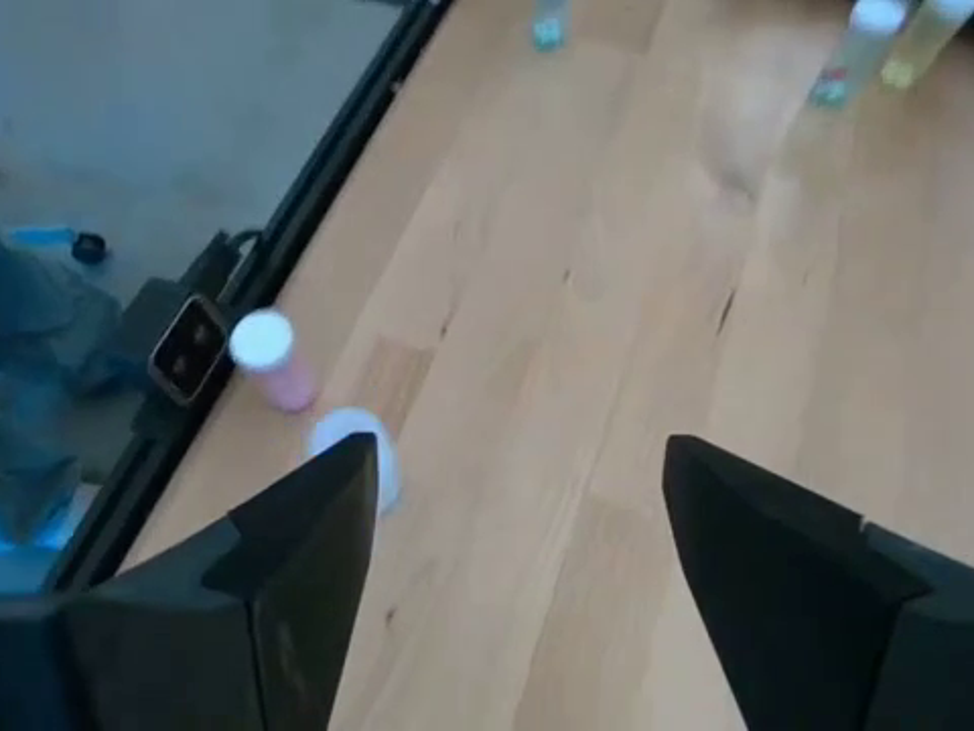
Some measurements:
From the camera's angle, does the pink bottle @ (x=262, y=344) head right if it's pushed away from the tiny white-capped plastic bottle @ (x=861, y=51)?
Answer:
No.
If a person has spotted the pink bottle @ (x=262, y=344), is looking leftward in the picture the right advice for finding the tiny white-capped plastic bottle @ (x=861, y=51)?
Answer:
No.
